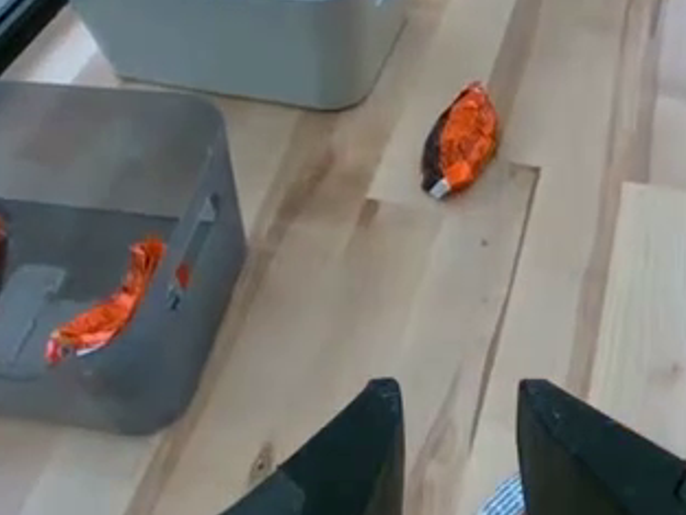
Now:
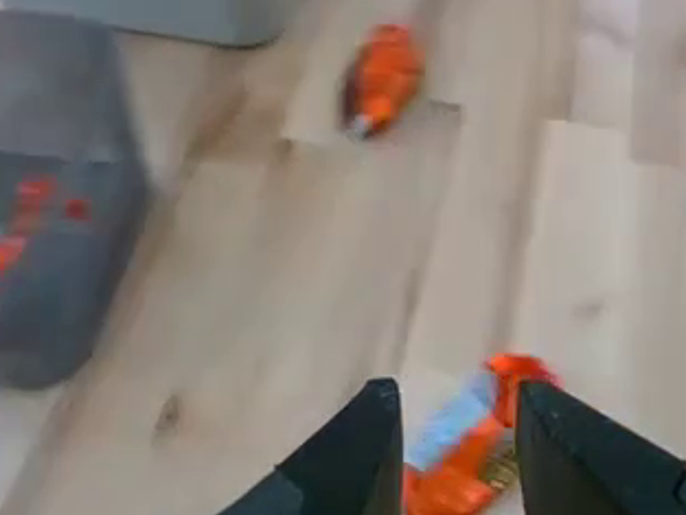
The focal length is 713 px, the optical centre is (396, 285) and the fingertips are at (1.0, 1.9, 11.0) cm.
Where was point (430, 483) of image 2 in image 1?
out of view
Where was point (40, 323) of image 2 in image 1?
[145, 373]
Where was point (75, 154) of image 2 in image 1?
[184, 216]
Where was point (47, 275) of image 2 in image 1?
[153, 327]
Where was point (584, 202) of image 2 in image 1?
[660, 266]
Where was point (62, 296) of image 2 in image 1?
[166, 348]
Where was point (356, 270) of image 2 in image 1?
[436, 330]
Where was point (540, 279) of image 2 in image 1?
[615, 343]
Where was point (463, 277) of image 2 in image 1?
[539, 339]
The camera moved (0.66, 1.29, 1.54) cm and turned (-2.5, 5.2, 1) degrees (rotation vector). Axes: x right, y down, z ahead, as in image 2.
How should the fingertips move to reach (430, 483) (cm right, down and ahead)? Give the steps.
In image 1: out of view, so can't triangulate
Estimated depth ~ 25.5 cm
Right of the camera = (x - centre x) * depth / focal length = (430 - 396) * 25.5 / 713 = 1.2 cm
Down from the camera = (y - centre y) * depth / focal length = (483 - 285) * 25.5 / 713 = 7.1 cm
Offset = (right, down, depth) - fingertips = (1.2, 7.1, 25.5) - (1.0, 1.9, 11.0) = (0.2, 5.2, 14.5) cm
Is that point where the fingertips would close? no
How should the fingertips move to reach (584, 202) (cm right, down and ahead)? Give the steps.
In image 1: (660, 266)
Lens distortion: small
Corrected for the turn = (660, 266) rotated by (2.5, -5.2, -1) degrees = (588, 232)
Parallax in y = 232 - 202 = 30 px
Pixels from centre = 232 - 285 = -53 px
Depth = (focal length * move down - pixels from centre * move ahead) / parallax = (713 * 1.29 - (-53) * 1.54) / 30 = (919.77 - (-81.62)) / 30 = 1001.39 / 30 = 33.4 cm
Right of the camera = (x - centre x) * depth / focal length = (584 - 396) * 33.4 / 713 = 8.8 cm
Down from the camera = (y - centre y) * depth / focal length = (202 - 285) * 33.4 / 713 = -3.9 cm
Offset = (right, down, depth) - fingertips = (8.8, -3.9, 33.4) - (1.0, 1.9, 11.0) = (7.8, -5.8, 22.4) cm
Is that point where the fingertips would close? no
